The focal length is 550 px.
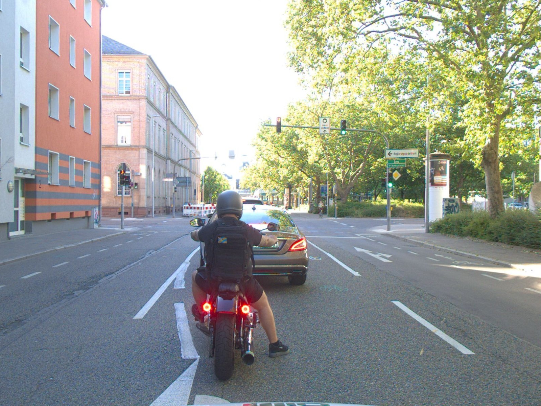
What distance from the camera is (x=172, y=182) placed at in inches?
2480

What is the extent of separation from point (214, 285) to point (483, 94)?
17.3 metres

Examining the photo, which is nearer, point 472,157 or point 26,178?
point 26,178

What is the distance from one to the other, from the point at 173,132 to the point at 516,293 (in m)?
57.0

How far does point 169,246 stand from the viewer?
19085 millimetres

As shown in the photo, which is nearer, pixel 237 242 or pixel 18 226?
pixel 237 242

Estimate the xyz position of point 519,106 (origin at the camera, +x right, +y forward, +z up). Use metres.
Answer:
(10.69, 23.71, 3.95)

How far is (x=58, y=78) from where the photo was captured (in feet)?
78.9

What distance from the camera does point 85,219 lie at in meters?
28.8

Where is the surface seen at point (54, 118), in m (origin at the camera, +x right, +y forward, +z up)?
(-9.65, 24.12, 3.59)

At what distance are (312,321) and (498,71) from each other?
45.9ft

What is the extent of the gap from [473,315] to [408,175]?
5521 centimetres

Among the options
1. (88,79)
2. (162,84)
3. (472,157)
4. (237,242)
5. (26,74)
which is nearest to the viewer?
(237,242)

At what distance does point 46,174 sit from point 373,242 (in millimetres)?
13284

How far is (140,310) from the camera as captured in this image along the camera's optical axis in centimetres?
773

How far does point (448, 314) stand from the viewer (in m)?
7.73

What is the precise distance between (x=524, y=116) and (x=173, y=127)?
46.7 meters

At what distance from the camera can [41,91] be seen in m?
22.0

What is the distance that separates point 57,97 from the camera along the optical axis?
79.3ft

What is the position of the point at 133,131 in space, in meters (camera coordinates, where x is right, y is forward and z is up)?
(-12.07, 47.85, 5.98)

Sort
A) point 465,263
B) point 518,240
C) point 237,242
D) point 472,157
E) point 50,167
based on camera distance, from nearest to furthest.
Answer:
point 237,242, point 465,263, point 518,240, point 50,167, point 472,157

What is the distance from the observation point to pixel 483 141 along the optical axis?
2289cm
